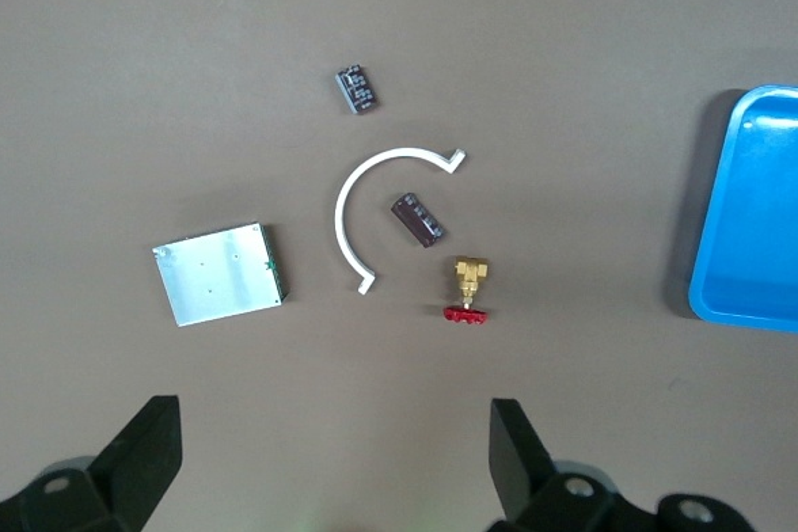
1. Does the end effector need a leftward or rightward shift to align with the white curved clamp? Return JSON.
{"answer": "right"}
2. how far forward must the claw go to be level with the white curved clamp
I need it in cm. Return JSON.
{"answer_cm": 42.7}
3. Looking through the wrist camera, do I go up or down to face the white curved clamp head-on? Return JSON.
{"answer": "up"}
